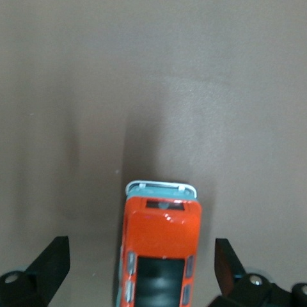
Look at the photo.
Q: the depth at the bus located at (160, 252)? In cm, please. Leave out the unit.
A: 14.7
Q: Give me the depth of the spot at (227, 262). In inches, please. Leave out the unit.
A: 4.7
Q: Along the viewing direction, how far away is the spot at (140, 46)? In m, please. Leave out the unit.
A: 0.175
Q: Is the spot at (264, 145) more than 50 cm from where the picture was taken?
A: no
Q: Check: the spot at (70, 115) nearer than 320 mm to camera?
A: yes
